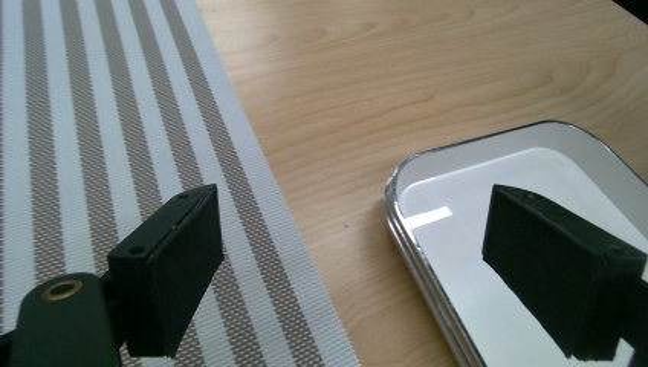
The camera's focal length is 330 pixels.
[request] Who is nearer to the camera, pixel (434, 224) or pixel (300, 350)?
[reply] Pixel (300, 350)
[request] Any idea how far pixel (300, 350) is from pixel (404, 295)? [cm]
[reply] 5.8 centimeters
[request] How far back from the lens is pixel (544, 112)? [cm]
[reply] 26.4 centimeters
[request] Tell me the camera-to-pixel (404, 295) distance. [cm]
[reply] 16.7 centimeters
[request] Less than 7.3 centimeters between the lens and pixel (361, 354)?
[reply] No
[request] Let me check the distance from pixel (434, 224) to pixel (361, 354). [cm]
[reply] 8.2 centimeters
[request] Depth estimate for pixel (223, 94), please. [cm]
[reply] 22.0 centimeters
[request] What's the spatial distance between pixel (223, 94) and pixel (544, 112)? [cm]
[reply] 24.8 centimeters
